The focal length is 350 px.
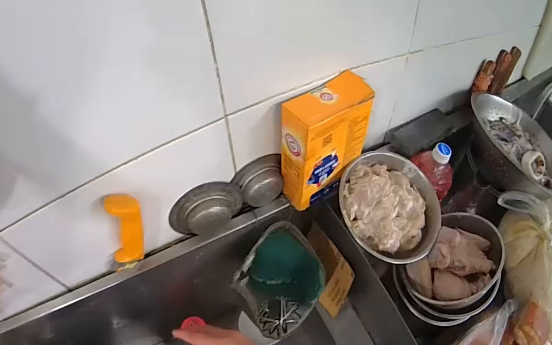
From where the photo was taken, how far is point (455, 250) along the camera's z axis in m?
0.445

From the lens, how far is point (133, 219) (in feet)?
1.223

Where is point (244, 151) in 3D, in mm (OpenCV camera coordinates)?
(-40, -27, 441)

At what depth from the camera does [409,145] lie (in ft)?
1.840

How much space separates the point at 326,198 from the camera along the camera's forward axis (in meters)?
0.529

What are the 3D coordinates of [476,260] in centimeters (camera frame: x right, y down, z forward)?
(30.3, 11.1, 43.5)

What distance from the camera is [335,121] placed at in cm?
40.7

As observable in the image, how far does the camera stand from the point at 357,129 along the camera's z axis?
452 millimetres

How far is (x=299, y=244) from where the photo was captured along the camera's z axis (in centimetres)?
51.5

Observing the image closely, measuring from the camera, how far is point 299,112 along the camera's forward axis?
1.291 ft

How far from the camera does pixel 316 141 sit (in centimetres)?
40.6

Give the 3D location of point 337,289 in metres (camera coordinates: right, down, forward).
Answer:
(0.110, 0.191, 0.551)
